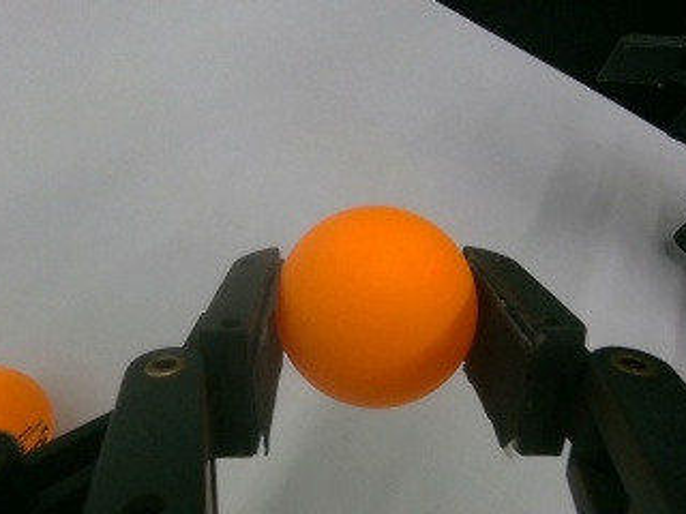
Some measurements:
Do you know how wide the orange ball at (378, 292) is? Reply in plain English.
34 millimetres or so.
